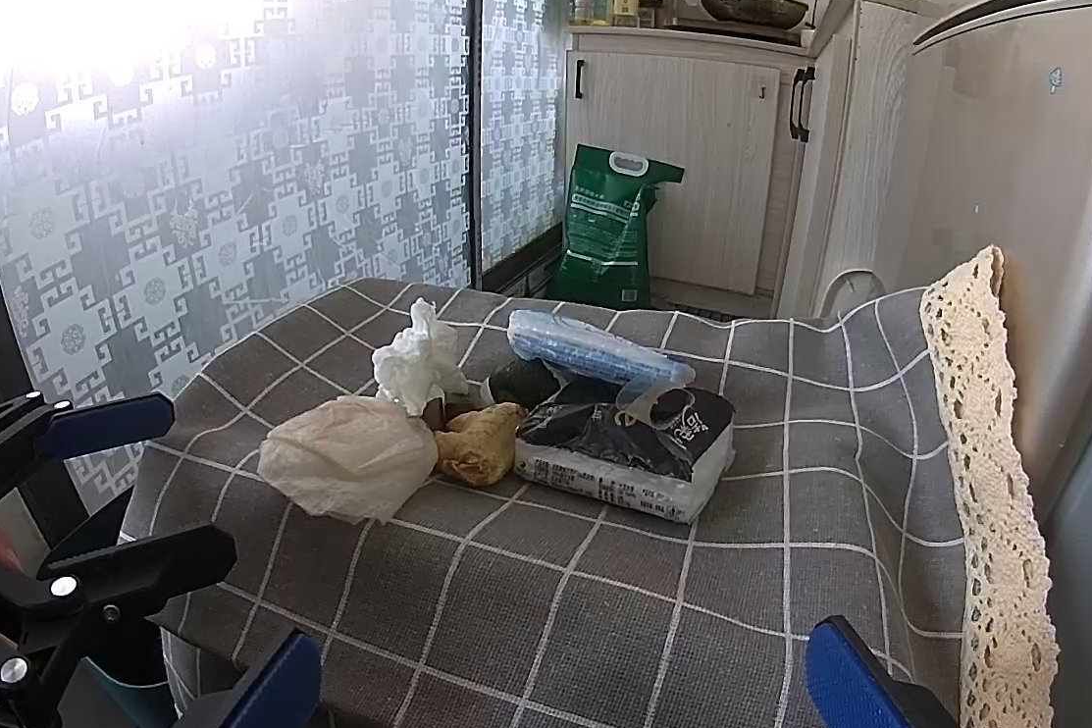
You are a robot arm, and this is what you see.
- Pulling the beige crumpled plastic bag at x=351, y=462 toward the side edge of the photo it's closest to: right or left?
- left
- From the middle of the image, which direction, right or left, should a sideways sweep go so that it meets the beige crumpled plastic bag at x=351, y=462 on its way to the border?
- left
